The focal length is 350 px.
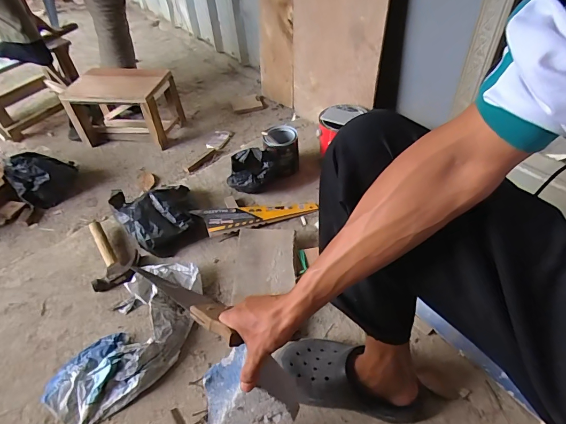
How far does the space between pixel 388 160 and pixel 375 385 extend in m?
0.396

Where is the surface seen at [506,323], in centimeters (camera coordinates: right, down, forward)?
(24.6, 12.2, 38.2)

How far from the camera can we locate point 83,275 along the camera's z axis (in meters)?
0.909

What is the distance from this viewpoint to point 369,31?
3.222 ft

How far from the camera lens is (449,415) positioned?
0.629 metres

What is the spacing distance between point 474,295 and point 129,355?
2.065ft

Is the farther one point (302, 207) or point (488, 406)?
point (302, 207)

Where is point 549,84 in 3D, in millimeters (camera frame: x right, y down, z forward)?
(183, -88, 237)

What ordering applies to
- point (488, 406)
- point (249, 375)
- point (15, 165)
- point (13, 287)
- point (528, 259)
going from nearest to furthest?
1. point (528, 259)
2. point (249, 375)
3. point (488, 406)
4. point (13, 287)
5. point (15, 165)

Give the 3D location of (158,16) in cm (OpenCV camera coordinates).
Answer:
(-82.8, -130.8, 240.1)

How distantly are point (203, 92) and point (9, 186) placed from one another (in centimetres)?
84.8

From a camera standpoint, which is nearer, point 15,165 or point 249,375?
point 249,375

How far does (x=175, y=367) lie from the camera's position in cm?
73.4

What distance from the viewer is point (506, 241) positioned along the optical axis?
38.8 centimetres

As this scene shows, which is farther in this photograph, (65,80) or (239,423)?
(65,80)

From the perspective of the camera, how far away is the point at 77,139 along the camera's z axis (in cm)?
139.8

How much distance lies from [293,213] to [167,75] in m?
0.715

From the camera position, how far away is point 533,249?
37.7cm

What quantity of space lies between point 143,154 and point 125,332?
0.721 meters

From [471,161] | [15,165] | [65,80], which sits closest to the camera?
[471,161]

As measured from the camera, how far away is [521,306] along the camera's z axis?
1.239 feet

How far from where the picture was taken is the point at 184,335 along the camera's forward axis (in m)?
0.771

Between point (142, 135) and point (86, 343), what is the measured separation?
83.2 cm
